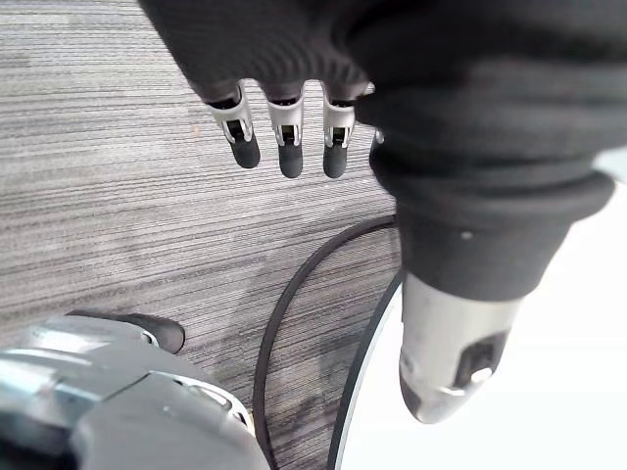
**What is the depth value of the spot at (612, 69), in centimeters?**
4.1 cm

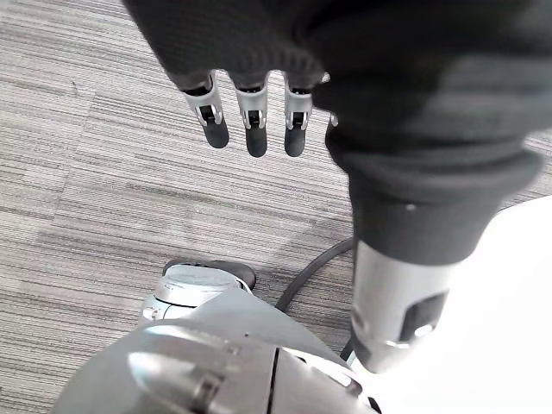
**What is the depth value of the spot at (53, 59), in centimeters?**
55.7 cm

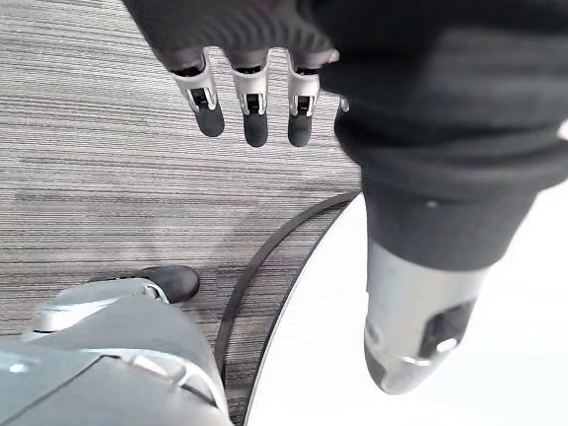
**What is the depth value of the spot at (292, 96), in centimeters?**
17.0 cm

